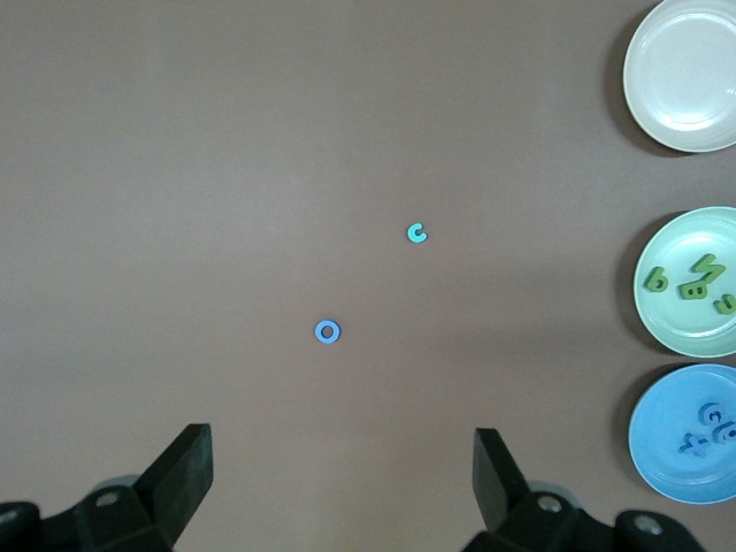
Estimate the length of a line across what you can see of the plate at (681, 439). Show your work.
Actual size ~ 18.6 cm
Edge pixels: (682, 368), (682, 500)
Apparent size = 500 - 368 = 132 px
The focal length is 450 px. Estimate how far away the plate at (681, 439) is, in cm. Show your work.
Depth = focal length * actual size / apparent size = 450 * 18.6 / 132 = 63.4 cm
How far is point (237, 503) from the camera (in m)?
0.648
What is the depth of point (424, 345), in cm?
61.8
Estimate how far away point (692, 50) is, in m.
0.567
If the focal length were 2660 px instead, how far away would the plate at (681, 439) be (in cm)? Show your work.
Depth = focal length * actual size / apparent size = 2660 * 18.6 / 132 = 374.8 cm
